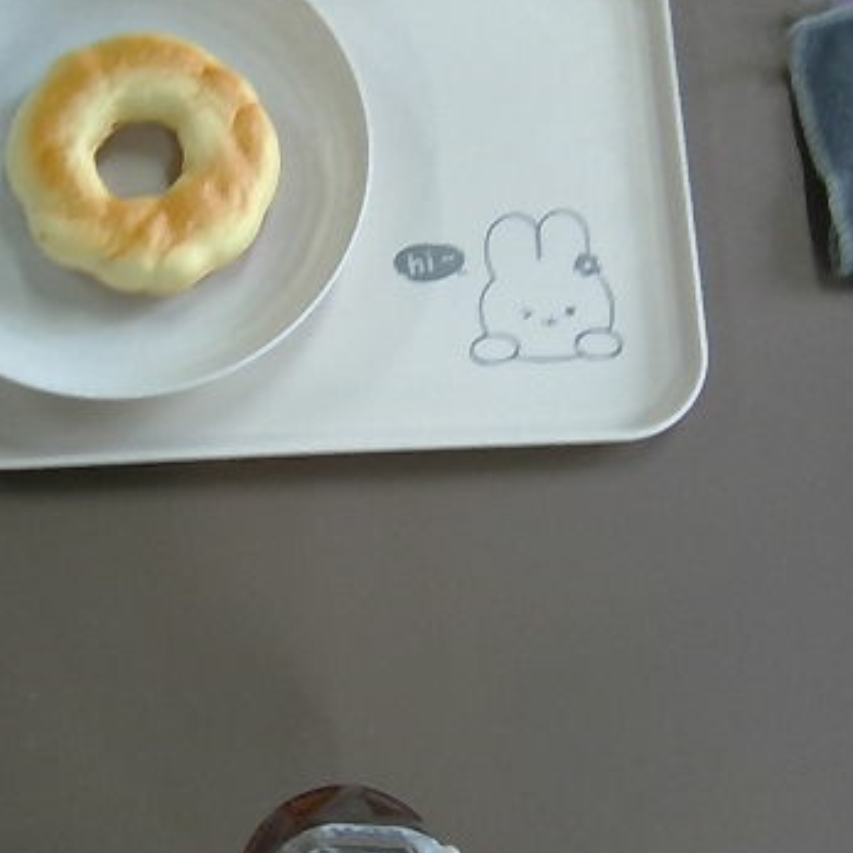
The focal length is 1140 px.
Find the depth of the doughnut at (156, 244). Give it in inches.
17.0in
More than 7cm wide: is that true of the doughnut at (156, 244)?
yes
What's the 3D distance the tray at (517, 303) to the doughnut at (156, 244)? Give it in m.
0.145m
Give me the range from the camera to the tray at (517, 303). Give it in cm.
45.6cm
